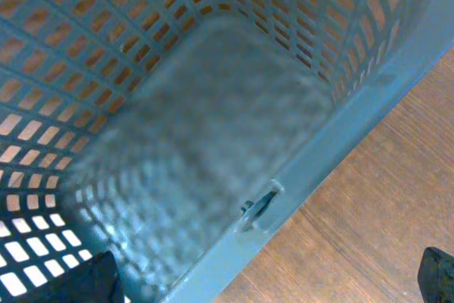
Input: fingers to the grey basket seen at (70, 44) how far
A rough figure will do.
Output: Approximately 308 mm
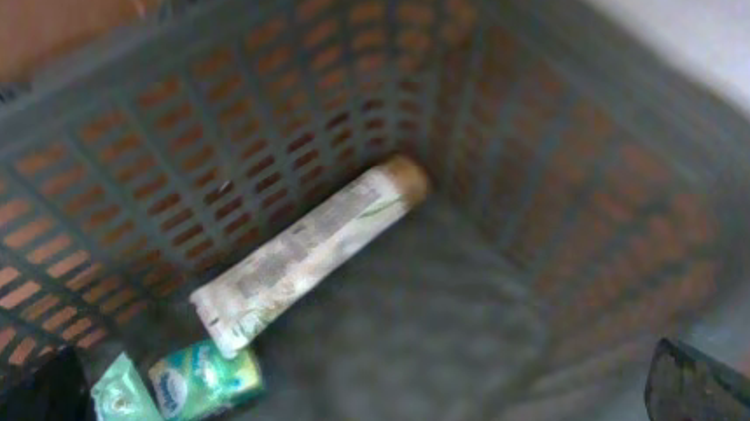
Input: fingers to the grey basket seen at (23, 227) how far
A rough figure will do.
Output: Approximately 318 mm
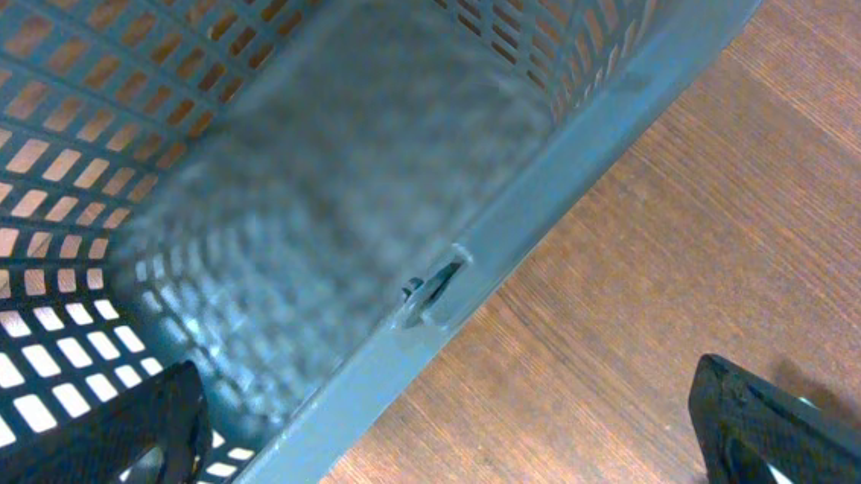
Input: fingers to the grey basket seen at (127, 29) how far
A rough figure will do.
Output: Approximately 329 mm
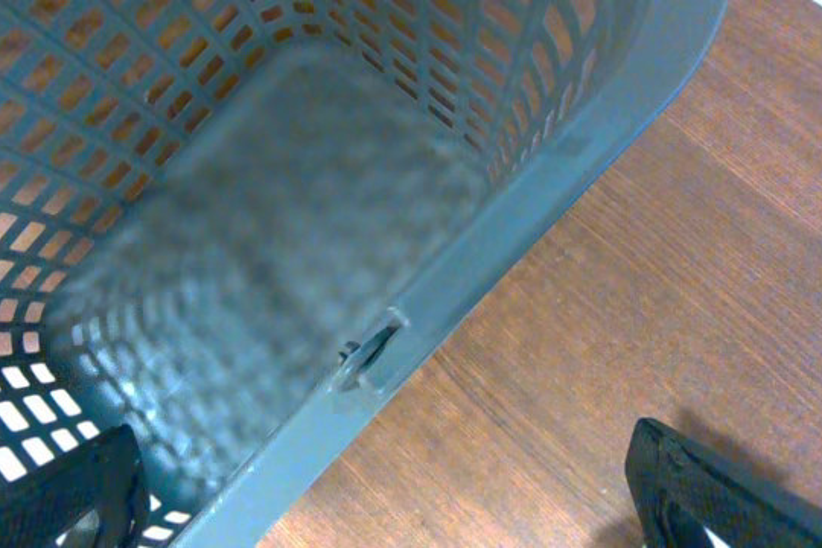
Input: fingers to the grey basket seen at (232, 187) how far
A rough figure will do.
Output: Approximately 358 mm
